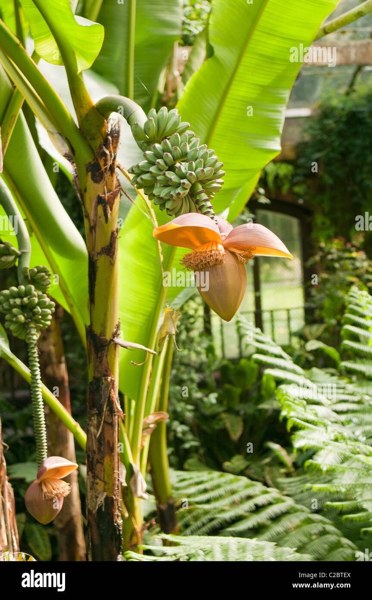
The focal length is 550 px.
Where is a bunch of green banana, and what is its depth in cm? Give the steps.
Position in the image: (179, 173)
Endpoints: (145, 124), (214, 215)
Apparent size = sqrt((214 - 145)^2 + (215 - 124)^2) = 114 px
Actual size: about 28.4 cm
Distance = focal length * actual size / apparent size = 550 * 28.4 / 114 = 137.0 cm
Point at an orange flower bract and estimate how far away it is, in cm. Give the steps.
Position in the image: (220, 255)
Endpoints: (163, 225), (292, 257)
Apparent size = sqrt((292 - 163)^2 + (257 - 225)^2) = 133 px
Actual size: about 33.9 cm
Distance = focal length * actual size / apparent size = 550 * 33.9 / 133 = 140.2 cm
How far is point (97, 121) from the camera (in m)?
1.74
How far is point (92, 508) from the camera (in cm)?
195.7
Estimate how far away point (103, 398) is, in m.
1.93
